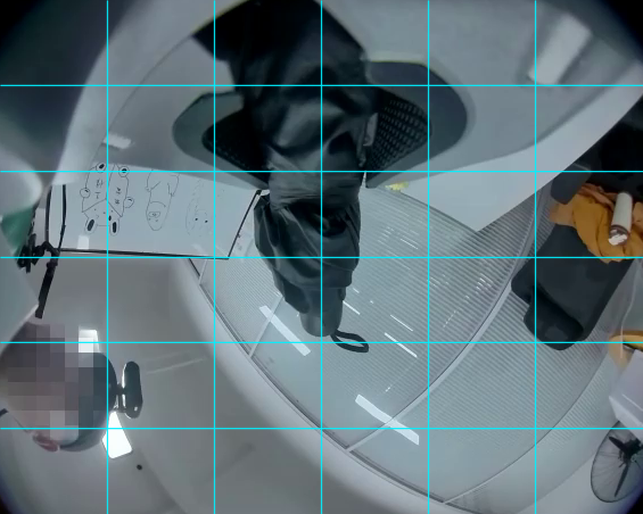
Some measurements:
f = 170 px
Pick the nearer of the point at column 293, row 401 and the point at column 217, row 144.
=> The point at column 217, row 144
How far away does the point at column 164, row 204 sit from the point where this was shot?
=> 73.3cm
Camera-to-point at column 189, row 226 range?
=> 93.1cm
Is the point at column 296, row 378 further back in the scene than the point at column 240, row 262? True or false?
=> False
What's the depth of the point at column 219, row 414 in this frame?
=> 126.1cm
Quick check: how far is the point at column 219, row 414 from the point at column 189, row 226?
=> 195.9cm
